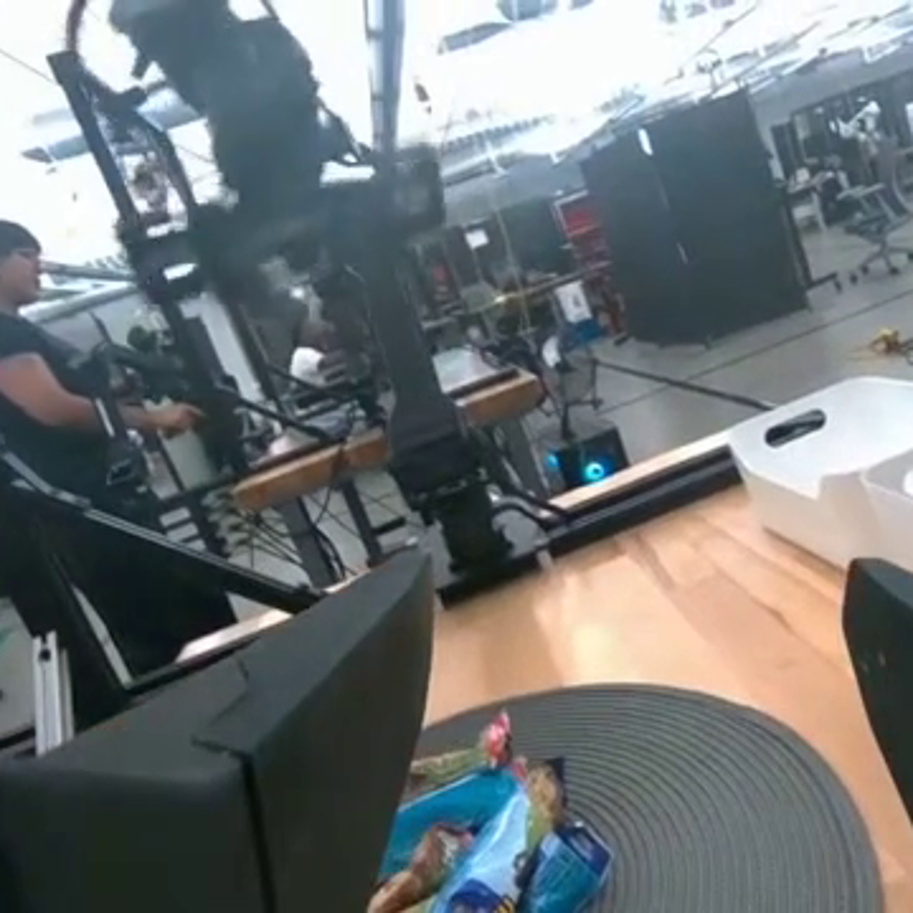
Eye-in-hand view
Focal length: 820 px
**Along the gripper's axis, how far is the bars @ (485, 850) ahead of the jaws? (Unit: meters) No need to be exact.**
Estimated 0.17 m.

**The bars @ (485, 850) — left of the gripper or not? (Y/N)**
Y

